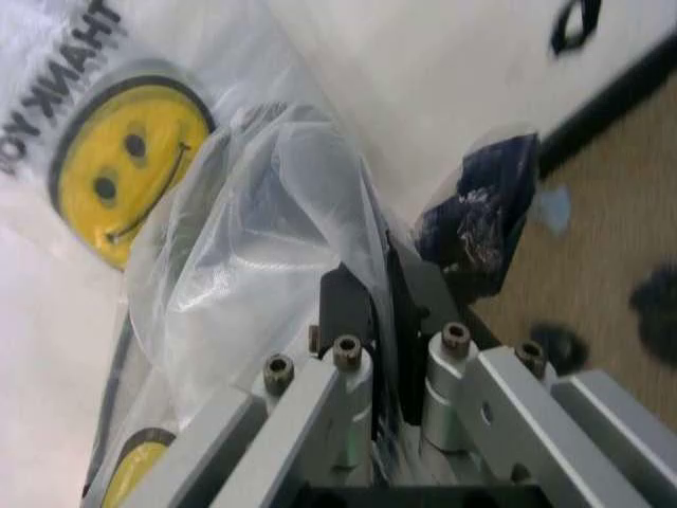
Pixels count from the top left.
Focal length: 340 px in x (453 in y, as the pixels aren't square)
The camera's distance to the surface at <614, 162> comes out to 0.435 m.
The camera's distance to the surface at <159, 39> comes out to 0.275 m.
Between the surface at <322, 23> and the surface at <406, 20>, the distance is 0.084 m.
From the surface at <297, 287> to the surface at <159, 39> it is 0.233 m.
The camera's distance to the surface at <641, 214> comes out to 0.398 m.
